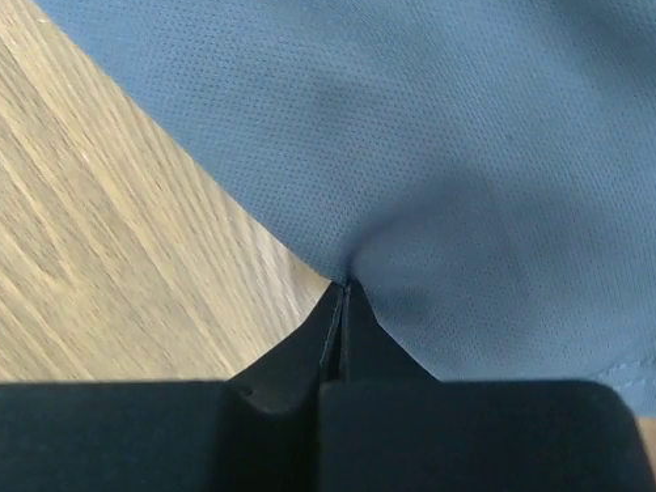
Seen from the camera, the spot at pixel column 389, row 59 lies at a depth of 0.119 metres.
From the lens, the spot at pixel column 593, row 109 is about 0.117 metres away.
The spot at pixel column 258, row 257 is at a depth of 0.154 metres.
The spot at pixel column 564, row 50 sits 0.113 metres from the camera.
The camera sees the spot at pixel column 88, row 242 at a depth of 0.160 metres.
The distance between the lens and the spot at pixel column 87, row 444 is 0.034 metres.
